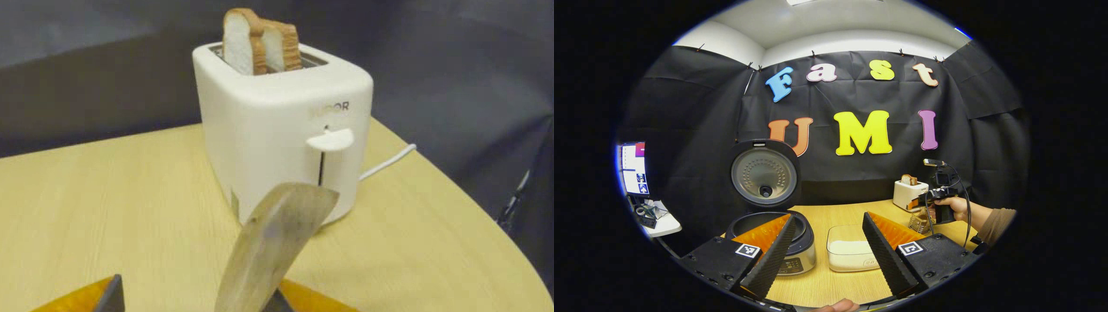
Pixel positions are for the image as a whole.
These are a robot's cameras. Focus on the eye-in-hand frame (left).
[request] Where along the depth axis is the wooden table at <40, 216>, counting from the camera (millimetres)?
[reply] 290 mm.
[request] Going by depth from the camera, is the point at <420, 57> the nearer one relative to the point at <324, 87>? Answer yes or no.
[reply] No.
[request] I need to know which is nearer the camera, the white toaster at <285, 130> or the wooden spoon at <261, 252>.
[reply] The wooden spoon.
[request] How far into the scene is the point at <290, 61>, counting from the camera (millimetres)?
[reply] 286 mm.
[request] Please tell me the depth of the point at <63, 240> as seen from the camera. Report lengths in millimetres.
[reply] 263 mm.
